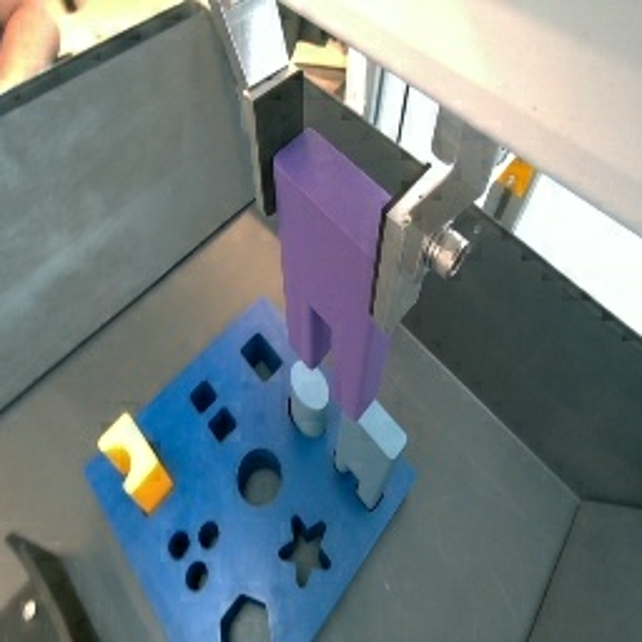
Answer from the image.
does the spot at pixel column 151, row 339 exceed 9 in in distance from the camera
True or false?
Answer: True
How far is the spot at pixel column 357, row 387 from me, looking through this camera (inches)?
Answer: 7.1
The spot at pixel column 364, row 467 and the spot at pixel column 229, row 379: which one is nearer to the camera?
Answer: spot at pixel column 364, row 467
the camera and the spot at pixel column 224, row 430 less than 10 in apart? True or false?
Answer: False
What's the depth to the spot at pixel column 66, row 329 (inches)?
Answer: 18.5
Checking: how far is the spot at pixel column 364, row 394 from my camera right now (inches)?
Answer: 7.4
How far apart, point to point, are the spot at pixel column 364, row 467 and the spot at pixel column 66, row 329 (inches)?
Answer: 14.9
